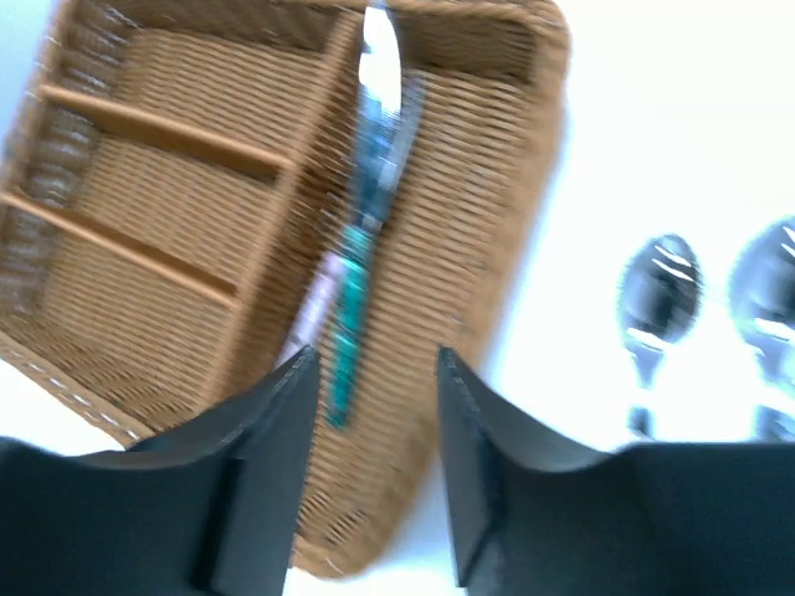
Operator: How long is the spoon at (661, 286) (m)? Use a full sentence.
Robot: The longest side of the spoon at (661, 286) is approximately 0.063 metres.
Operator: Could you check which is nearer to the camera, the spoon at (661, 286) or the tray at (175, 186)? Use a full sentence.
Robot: Between the spoon at (661, 286) and the tray at (175, 186), the lens is nearest to the spoon.
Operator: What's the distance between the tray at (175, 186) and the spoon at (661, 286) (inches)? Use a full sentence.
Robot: From the tray at (175, 186) to the spoon at (661, 286) it is 13.0 inches.
